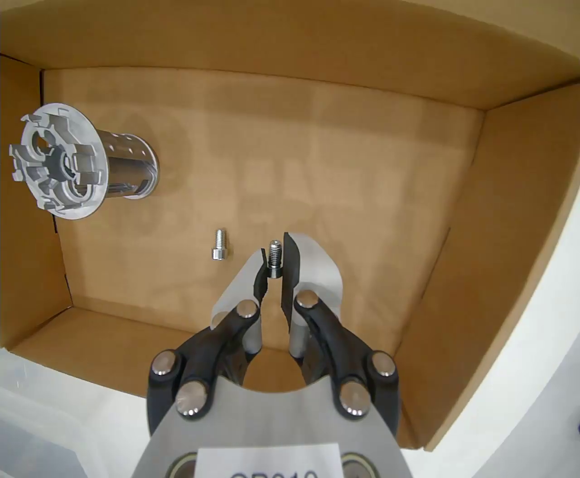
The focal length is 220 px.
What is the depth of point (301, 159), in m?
0.14
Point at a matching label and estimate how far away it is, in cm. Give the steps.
Location: (266, 461)
Edge pixels: (196, 460), (340, 460)
Size in the image = 340 - 196 = 144 px
Physical size: about 3.2 cm
Depth = focal length * physical size / size in the image = 220 * 3.2 / 144 = 4.9 cm
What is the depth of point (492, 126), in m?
0.12
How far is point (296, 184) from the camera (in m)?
0.15
